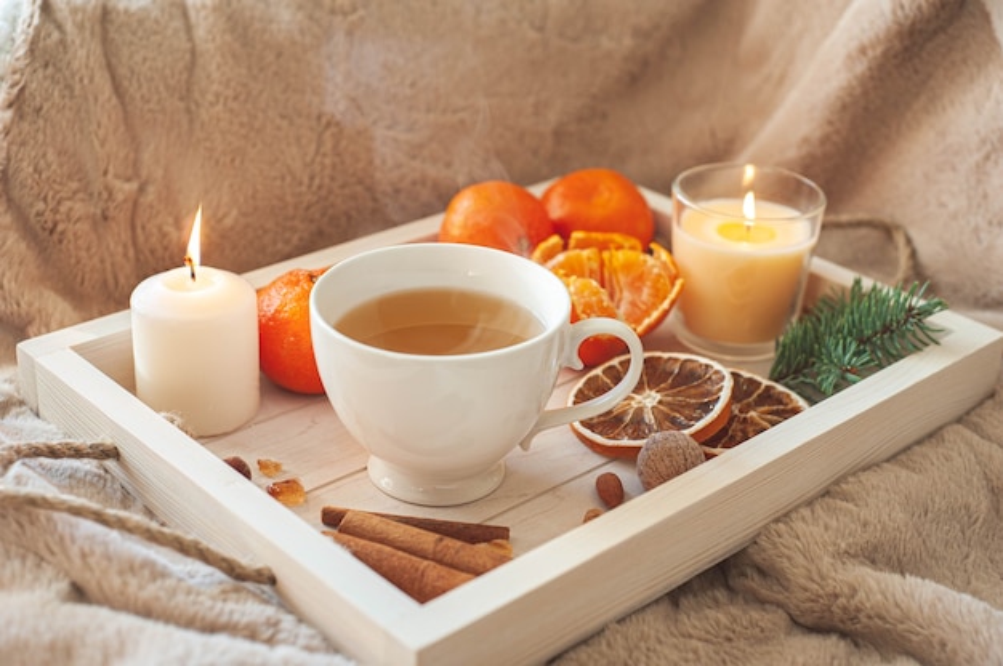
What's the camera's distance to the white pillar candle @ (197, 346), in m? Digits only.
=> 0.773
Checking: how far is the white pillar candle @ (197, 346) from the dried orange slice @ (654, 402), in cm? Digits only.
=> 19.0
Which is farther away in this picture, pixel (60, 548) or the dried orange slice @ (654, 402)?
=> dried orange slice @ (654, 402)
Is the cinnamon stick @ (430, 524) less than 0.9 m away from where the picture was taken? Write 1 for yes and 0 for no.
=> 1
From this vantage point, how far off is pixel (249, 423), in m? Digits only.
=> 0.800
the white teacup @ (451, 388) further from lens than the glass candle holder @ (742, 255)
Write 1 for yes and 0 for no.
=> 0
